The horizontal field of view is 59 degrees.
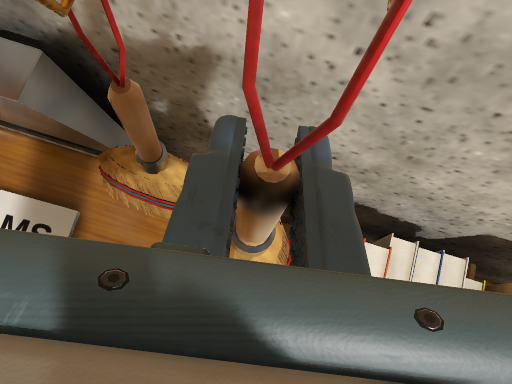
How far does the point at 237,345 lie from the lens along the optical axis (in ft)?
0.209

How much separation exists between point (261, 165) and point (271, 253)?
0.123 meters

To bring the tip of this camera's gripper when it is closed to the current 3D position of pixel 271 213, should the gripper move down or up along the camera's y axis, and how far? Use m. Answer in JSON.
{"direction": "down", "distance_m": 0.023}

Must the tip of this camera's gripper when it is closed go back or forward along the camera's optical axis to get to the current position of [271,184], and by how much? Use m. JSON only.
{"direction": "back", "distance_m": 0.041}

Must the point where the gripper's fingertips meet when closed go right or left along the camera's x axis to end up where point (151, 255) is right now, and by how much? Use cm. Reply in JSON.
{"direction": "left", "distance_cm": 2.2}

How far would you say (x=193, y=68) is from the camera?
0.385 m

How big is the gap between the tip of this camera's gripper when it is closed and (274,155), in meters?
0.040

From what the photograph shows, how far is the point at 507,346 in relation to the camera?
70 millimetres

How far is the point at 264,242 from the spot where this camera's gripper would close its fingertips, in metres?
0.064

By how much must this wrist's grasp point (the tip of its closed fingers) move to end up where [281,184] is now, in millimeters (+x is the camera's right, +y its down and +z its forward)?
(2, 15, -40)

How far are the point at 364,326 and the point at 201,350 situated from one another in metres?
0.025

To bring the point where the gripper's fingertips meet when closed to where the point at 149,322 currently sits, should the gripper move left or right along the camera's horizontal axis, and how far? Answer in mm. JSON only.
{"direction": "left", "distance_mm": 20}

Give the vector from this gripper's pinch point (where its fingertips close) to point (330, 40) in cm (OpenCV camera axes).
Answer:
(4.4, -8.3, 13.4)

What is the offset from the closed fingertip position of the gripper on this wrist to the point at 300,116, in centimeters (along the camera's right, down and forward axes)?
(3.6, -5.2, 24.6)

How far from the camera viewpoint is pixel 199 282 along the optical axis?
0.073 m

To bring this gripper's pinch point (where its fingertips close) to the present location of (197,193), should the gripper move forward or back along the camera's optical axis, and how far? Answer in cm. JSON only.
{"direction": "back", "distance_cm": 4.8}

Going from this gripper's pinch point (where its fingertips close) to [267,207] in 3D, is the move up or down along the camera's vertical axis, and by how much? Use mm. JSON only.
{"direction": "down", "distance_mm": 21}

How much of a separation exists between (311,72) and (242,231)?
190 mm

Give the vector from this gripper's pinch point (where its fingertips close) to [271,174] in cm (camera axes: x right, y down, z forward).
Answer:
(0.0, 1.2, -4.1)

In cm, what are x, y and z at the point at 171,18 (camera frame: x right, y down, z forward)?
(-6.1, -12.5, 32.6)
